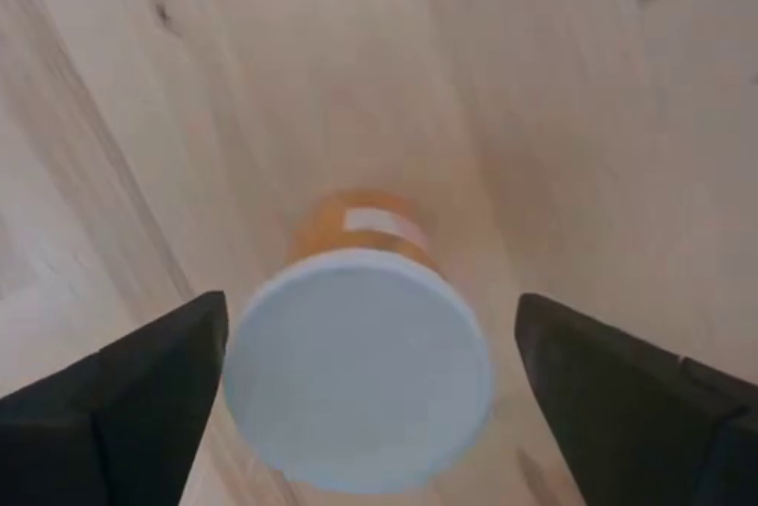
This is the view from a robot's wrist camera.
**Question:** Lateral offset direction of the white cap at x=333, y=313 relative to the TCP: left or right?
**Answer:** Left

